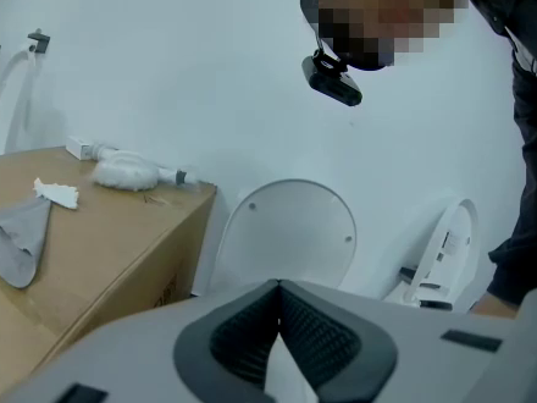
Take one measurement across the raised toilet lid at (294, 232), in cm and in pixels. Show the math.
Physical size ≈ 34.6 cm
Endpoints: (222, 235), (355, 231)
Size in pixels = √((355 - 222)² + (235 - 231)²) = 133 px
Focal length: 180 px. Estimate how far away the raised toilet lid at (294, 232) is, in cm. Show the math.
Distance = focal length · physical size / size in pixels = 180 · 34.6 / 133 = 46.8 cm
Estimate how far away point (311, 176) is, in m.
0.649
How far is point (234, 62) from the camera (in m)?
0.550
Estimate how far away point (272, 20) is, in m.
0.518
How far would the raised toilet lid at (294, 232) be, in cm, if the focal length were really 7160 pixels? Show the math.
Distance = focal length · physical size / size in pixels = 7160 · 34.6 / 133 = 1862.7 cm
